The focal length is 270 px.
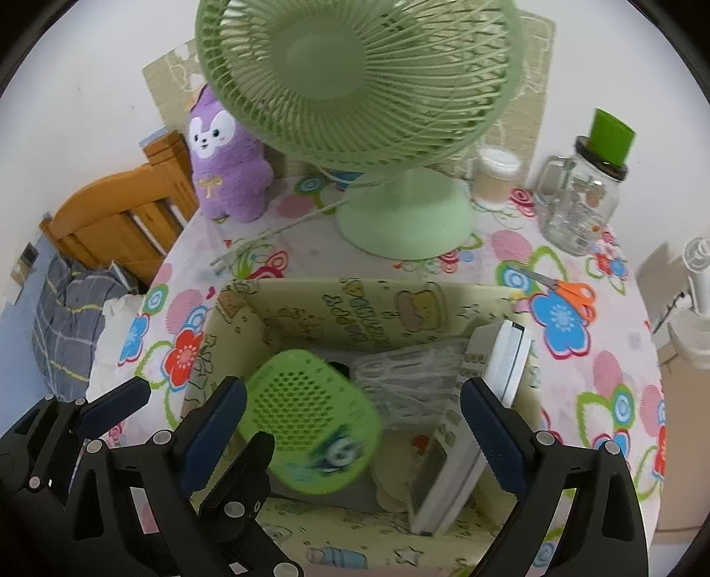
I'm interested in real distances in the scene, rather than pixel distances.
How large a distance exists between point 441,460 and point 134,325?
0.40 meters

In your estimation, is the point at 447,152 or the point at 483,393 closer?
the point at 483,393

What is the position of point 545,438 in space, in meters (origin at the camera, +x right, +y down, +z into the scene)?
(0.060, 0.042, 0.062)

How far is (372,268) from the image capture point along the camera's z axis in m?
0.29

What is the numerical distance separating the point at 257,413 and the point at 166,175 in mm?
459

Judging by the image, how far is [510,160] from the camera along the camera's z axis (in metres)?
0.26

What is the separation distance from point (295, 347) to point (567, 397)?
260 millimetres

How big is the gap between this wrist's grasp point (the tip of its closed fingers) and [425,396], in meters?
0.06

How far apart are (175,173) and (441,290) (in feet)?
1.54

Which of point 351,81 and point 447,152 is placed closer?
point 351,81

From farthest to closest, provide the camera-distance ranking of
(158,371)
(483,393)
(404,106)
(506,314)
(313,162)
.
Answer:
1. (158,371)
2. (313,162)
3. (506,314)
4. (404,106)
5. (483,393)

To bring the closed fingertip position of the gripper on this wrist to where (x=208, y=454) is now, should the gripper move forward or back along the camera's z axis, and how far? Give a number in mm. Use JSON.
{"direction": "back", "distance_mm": 56}

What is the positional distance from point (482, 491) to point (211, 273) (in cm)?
36.2

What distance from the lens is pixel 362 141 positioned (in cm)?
15.3

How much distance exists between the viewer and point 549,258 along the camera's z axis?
268 millimetres

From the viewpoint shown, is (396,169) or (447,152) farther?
(396,169)

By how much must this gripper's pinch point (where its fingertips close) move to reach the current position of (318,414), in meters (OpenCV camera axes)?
(-0.021, 0.028, 0.020)

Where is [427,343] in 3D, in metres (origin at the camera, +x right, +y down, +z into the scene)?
(0.051, 0.027, 0.181)

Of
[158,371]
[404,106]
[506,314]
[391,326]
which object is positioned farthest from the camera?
[158,371]

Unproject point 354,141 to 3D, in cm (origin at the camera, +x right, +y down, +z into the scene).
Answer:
(0.1, -10.5, 15.5)

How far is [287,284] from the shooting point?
0.541 ft

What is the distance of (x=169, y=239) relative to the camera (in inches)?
21.30

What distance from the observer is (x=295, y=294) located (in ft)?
0.55

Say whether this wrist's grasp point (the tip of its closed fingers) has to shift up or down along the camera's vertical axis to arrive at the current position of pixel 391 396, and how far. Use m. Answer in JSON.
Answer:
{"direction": "down", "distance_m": 0.025}

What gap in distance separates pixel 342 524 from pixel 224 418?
0.329ft

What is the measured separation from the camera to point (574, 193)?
210mm

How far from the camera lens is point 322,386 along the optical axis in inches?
6.23
